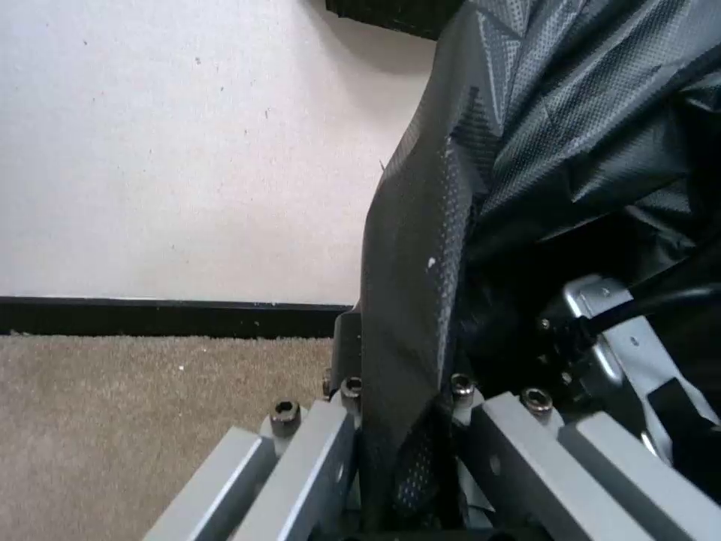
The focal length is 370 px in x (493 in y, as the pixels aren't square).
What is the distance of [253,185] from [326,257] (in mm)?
138

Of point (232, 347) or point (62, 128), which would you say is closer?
point (62, 128)

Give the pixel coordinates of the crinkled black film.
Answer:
(420, 285)

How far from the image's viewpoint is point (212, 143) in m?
0.45

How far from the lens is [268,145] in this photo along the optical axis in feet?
1.53

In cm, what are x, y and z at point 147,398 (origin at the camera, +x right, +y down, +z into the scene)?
(-30.1, 13.2, 51.5)

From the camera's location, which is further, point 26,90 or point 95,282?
point 95,282

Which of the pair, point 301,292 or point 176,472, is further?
point 301,292

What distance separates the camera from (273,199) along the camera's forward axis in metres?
0.50

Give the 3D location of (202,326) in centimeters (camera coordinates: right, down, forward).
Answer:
(-25.2, 6.2, 58.3)

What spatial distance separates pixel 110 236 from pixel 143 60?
0.636 ft

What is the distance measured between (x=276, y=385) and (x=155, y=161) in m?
0.29

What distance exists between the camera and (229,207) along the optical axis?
1.639ft

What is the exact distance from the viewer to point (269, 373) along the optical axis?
0.58 meters

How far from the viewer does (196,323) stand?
57.8 centimetres

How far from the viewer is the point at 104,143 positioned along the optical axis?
43.2 centimetres

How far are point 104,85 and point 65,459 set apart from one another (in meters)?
0.34

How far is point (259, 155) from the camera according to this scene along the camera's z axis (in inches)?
18.53
